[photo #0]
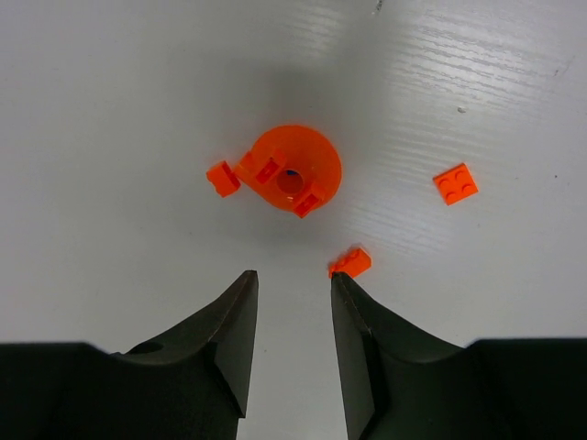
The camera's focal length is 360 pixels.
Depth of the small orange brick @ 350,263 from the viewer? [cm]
roughly 20.1 cm

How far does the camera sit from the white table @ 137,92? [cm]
roughly 17.4 cm

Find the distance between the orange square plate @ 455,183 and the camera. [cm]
roughly 17.3 cm

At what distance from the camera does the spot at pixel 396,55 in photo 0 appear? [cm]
roughly 15.1 cm

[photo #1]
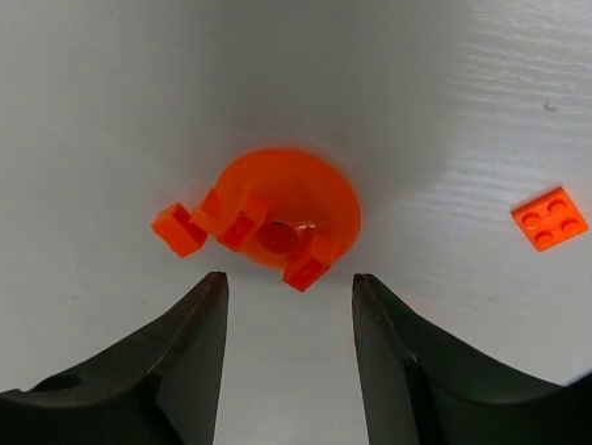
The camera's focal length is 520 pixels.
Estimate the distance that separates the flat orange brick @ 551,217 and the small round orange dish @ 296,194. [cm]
roughly 7.5 cm

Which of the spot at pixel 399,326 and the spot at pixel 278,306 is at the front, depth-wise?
the spot at pixel 399,326

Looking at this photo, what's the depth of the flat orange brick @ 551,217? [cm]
roughly 14.9 cm

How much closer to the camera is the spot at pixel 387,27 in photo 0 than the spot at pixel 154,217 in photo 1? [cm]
3.1 cm

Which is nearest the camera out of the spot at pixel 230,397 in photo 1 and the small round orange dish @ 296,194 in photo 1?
the small round orange dish @ 296,194 in photo 1

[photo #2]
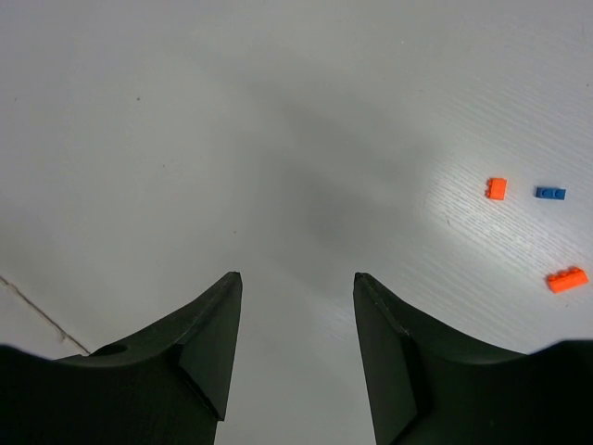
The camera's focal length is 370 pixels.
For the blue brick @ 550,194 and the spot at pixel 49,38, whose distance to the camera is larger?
the spot at pixel 49,38

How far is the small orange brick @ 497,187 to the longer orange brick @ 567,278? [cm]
roughly 8.5 cm

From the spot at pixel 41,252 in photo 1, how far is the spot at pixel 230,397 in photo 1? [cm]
roughly 10.0 cm

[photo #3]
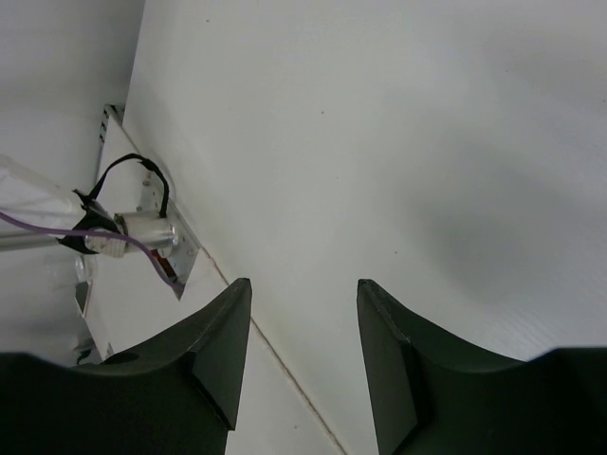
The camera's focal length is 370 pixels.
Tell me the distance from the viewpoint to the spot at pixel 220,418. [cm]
roughly 9.5 cm

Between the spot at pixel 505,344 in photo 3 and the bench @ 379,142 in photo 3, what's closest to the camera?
the spot at pixel 505,344 in photo 3

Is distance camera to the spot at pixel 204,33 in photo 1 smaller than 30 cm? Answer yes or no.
yes

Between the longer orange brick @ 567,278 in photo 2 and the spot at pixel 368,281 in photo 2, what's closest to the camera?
the spot at pixel 368,281 in photo 2

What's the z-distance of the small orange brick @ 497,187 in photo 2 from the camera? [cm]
roughly 27.3 cm

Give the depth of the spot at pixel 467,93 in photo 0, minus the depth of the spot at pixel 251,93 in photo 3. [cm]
-30.7 cm

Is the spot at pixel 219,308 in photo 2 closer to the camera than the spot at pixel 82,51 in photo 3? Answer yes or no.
yes

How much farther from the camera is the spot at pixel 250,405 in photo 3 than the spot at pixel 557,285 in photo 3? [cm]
roughly 27.1 cm

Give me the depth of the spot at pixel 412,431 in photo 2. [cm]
roughly 7.4 cm

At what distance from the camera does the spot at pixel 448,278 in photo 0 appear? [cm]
roughly 20.4 cm

